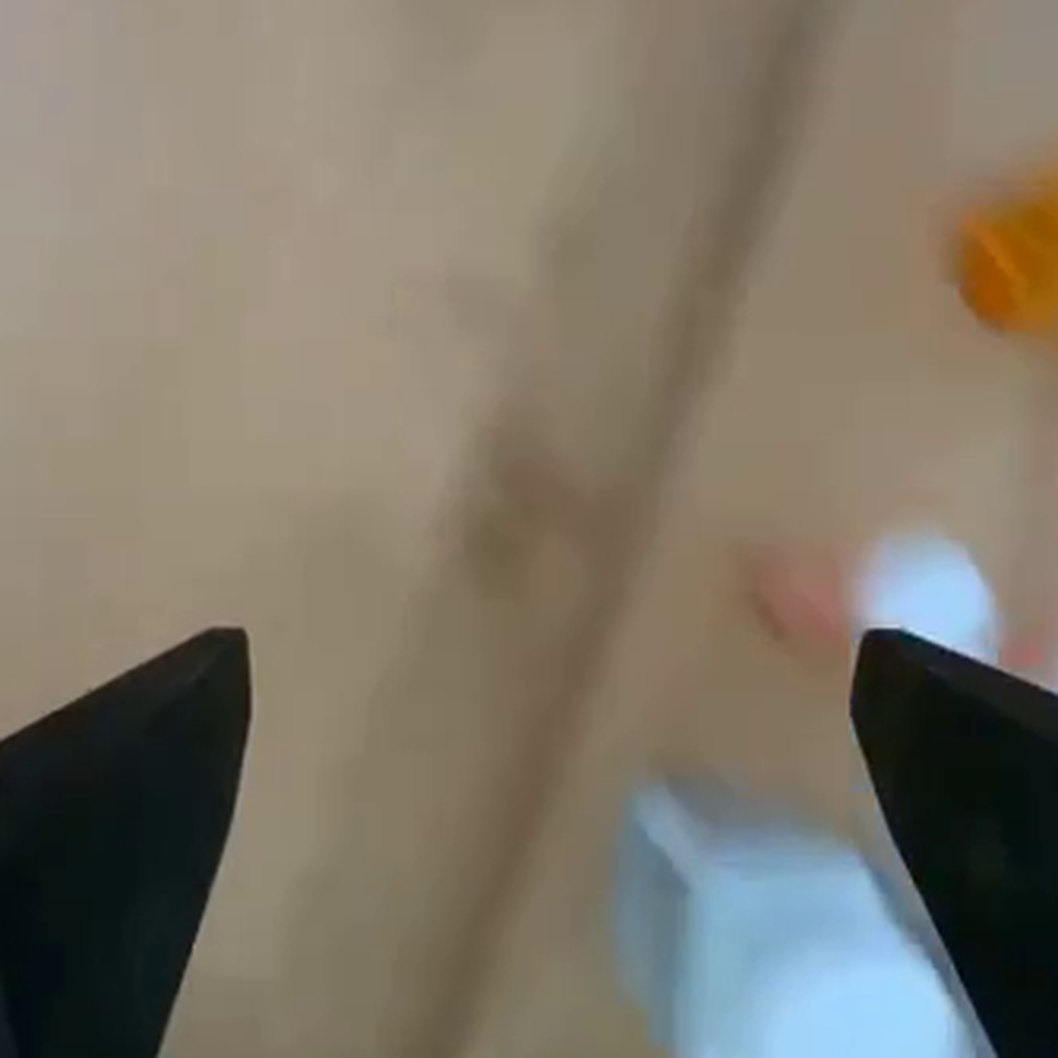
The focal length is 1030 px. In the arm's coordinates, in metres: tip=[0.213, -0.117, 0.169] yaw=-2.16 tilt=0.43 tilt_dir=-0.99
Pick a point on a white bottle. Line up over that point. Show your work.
White bottle: pixel (778, 974)
Where the gripper would land: (379, 607)
Offset right in the picture ≈ 0.059 m
Offset up in the picture ≈ -0.060 m
Picture right, in the arm's axes = (cos(yaw), sin(yaw)) = (cos(-2.16), sin(-2.16)) = (-0.556, -0.831)
Picture up, in the arm's axes = (-sin(yaw), cos(yaw)) = (0.831, -0.556)
Move = offset right * picture right + offset up * picture up = 0.059 * (-0.556, -0.831) + (-0.060) * (0.831, -0.556) = (-0.083, -0.016) m
New position = tip + move = (0.213, -0.117) + (-0.083, -0.016) = (0.130, -0.133) m
Distance to move = sqrt((-0.083)^2 + (-0.016)^2) = 0.085 m
Lined up before the move (within 0.02 m)? 0.085 >= 0.02, so no
